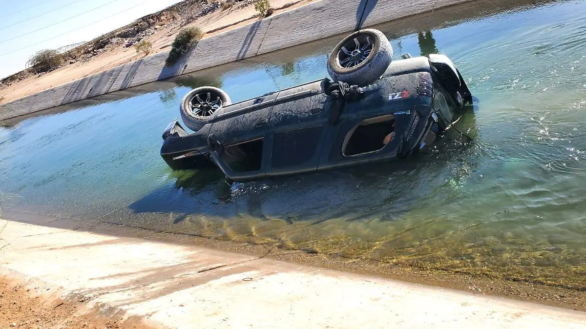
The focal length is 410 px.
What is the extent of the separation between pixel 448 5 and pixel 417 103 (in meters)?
15.3

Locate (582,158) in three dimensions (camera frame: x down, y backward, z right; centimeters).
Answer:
(-11, -708, 503)

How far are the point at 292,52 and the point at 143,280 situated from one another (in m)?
19.5

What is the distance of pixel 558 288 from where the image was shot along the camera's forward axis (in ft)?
16.3

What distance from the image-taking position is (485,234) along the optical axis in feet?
20.7

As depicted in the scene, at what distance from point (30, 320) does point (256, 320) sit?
3.32 m

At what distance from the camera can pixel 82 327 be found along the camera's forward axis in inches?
202

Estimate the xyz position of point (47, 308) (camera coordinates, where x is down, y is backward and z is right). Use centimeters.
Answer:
(207, -588, -354)

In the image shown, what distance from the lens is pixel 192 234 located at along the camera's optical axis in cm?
967

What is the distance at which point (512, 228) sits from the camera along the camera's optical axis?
625 cm

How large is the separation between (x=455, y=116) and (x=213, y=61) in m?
22.4

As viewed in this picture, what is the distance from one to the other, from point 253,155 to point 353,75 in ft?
12.9

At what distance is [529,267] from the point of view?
5.44 meters

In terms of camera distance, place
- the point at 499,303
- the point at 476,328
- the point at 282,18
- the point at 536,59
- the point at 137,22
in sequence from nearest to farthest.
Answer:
the point at 476,328
the point at 499,303
the point at 536,59
the point at 282,18
the point at 137,22

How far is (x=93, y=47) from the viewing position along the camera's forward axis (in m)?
51.1

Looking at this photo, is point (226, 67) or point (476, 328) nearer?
point (476, 328)

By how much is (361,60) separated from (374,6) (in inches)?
621

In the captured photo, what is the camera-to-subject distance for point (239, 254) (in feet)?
26.8

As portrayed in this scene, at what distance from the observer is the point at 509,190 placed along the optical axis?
23.1 ft

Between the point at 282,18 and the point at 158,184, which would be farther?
the point at 282,18

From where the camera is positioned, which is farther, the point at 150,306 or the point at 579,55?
the point at 579,55

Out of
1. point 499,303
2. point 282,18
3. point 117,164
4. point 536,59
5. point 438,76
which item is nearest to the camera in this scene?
point 499,303

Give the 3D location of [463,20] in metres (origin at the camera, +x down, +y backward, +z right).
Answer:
(-6.39, -18.06, 7.53)
